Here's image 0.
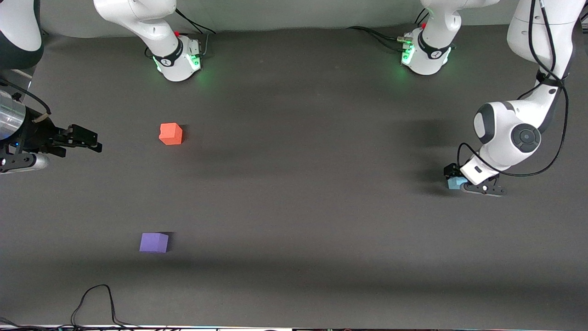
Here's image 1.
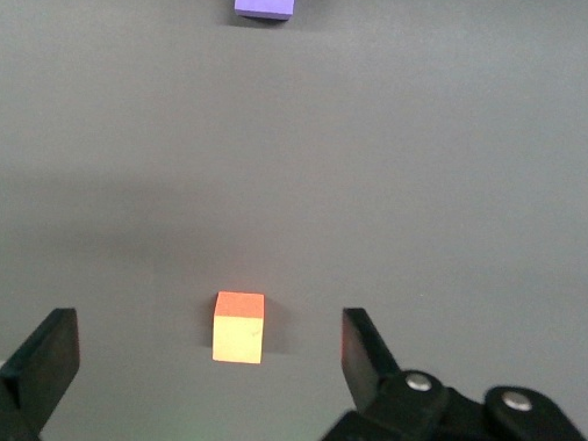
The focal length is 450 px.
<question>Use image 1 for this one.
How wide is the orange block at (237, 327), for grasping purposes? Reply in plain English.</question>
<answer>Around 61 millimetres across.</answer>
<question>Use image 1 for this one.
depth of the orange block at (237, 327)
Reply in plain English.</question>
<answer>Close to 547 millimetres.</answer>
